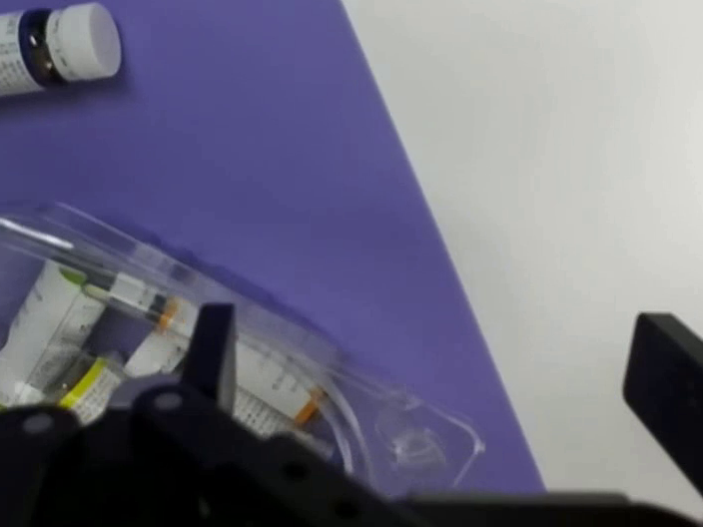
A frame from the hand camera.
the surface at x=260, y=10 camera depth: 22.2 cm.
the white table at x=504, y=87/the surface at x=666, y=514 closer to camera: The surface at x=666, y=514.
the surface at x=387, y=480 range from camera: 19.4 cm.
